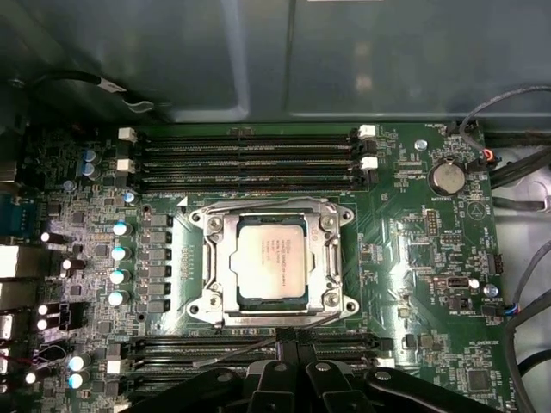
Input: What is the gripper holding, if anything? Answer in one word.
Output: Nothing
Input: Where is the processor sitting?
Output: In the socket on the green board
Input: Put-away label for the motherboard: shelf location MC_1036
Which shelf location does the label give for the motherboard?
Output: The label gives shelf location MC_1036.
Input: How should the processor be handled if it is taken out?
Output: By its edges, without touching the contacts
Input: Which of these two is further from the camera: the spot at [329, 259], the surface at [95, 70]?
Output: The spot at [329, 259]
